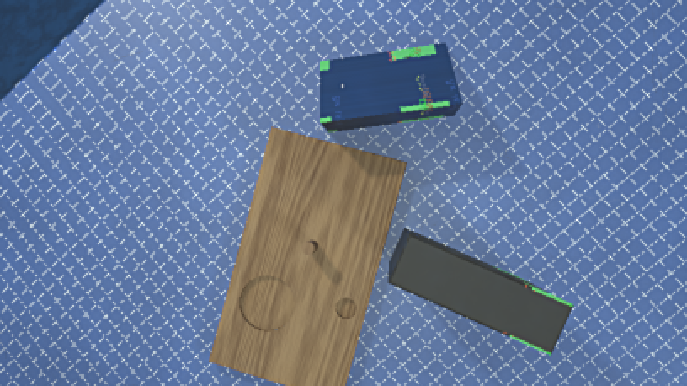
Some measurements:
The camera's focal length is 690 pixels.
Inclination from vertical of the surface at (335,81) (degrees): 42
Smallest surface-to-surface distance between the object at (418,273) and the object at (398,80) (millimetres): 56
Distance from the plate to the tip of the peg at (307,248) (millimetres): 20
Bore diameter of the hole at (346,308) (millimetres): 11
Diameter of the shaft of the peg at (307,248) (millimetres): 7
